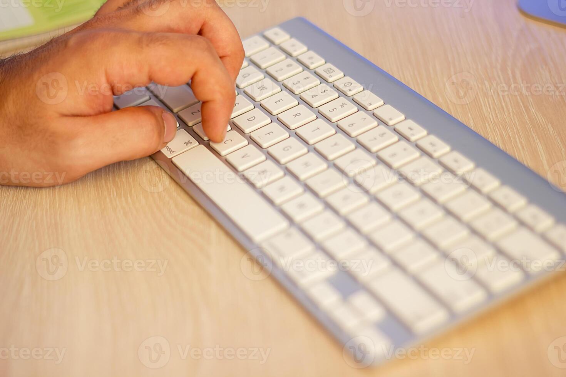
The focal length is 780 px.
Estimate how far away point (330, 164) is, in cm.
50.0
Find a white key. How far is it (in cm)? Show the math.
Pixel: (229, 190)
Endpoints: (181, 153), (275, 233)
Apparent span = √((275 - 181)² + (233 - 153)²) = 123 px
Physical span ≈ 7.7 cm
Depth = focal length · physical span / apparent span = 780 · 7.7 / 123 = 48.8 cm
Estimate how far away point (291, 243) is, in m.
0.45
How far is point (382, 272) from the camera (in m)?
0.43
